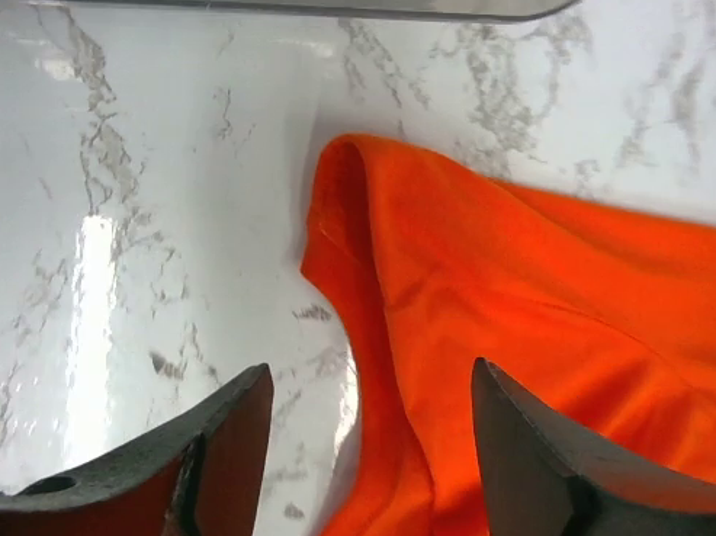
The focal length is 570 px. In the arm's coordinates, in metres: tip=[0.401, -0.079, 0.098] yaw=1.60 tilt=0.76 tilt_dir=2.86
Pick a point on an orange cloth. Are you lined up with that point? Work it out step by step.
Orange cloth: at (678, 337)
Where the gripper would land, going straight down: (307, 315)
Error right in the picture ≈ 0.192 m
Error up in the picture ≈ -0.022 m
Picture right, in the arm's axes = (cos(yaw), sin(yaw)) = (cos(1.60), sin(1.60)) = (-0.029, 1.000)
Picture up, in the arm's axes = (-sin(yaw), cos(yaw)) = (-1.000, -0.029)
Move = error right × picture right + error up × picture up = 0.192 × (-0.029, 1.000) + (-0.022) × (-1.000, -0.029) = (0.016, 0.193) m
Goal = tip + move = (0.401, -0.079) + (0.016, 0.193) = (0.417, 0.114) m
Distance to move = √(0.016² + 0.193²) = 0.194 m
Lined up (within 0.02 m)? 0.194 ≥ 0.02, so no
